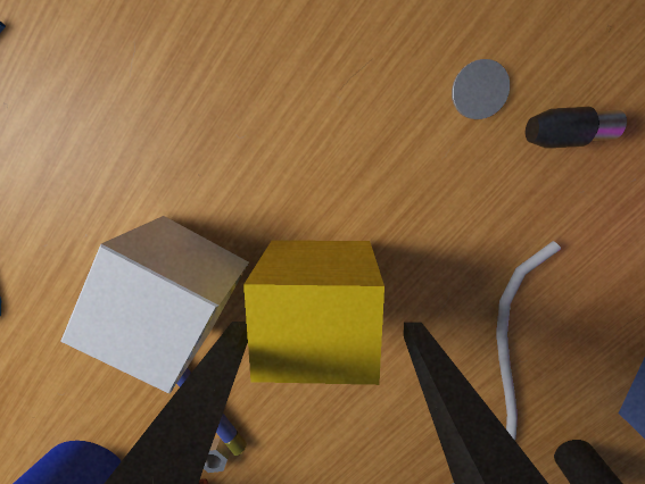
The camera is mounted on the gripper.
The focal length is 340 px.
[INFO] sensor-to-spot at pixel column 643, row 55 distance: 13.7 cm.
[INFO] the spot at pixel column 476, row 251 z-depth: 16.4 cm.
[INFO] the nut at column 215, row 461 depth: 20.5 cm.
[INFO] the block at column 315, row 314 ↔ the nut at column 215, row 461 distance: 14.9 cm.
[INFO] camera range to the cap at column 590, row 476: 17.6 cm.
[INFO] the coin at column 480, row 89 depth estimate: 14.1 cm.
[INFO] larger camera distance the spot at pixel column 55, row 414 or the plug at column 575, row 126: The spot at pixel column 55, row 414.
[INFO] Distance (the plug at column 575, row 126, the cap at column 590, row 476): 17.7 cm.
